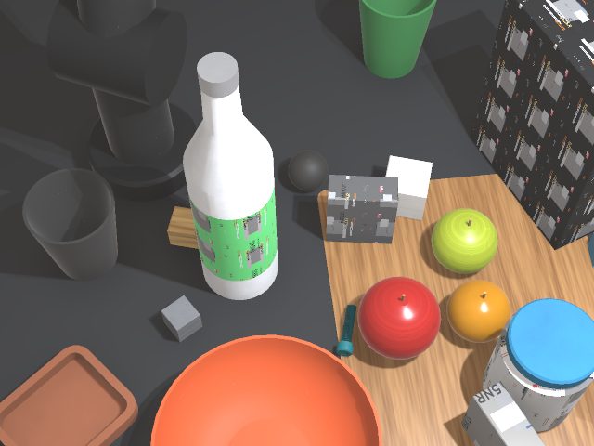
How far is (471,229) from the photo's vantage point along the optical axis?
2.877 feet

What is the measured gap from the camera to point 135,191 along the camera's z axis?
948mm

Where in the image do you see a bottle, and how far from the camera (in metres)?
(231, 188), 0.744 metres

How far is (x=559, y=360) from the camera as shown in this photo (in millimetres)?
747

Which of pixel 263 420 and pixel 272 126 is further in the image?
pixel 272 126

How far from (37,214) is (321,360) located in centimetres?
30.8

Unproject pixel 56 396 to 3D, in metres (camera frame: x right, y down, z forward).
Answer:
(-0.225, 0.161, 0.851)

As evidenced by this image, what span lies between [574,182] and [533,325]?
0.16 meters

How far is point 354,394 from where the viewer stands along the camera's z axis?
0.81 metres

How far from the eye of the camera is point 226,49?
1.08 m

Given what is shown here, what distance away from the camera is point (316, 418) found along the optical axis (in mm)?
833

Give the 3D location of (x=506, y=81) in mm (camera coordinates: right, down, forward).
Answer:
(204, -138, 889)

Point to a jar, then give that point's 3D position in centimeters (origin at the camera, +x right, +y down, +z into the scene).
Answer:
(544, 360), at (20.3, 11.2, 74.7)

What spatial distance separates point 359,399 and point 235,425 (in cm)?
11.9

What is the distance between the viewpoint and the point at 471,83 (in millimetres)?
1052

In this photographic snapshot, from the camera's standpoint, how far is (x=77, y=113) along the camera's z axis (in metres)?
1.03

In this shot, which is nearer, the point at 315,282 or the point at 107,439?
the point at 107,439

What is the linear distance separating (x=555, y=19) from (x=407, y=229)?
261mm
